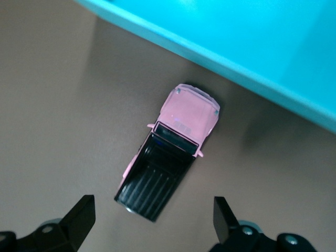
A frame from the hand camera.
How far is it, along the gripper's heading, from the fingertips to the jeep at pixel [173, 150]? About 0.017 m
What left/right and up/down correction puts the jeep at pixel [173, 150] dead ahead of the jaws? Right: 0.015 m, up: 0.038 m
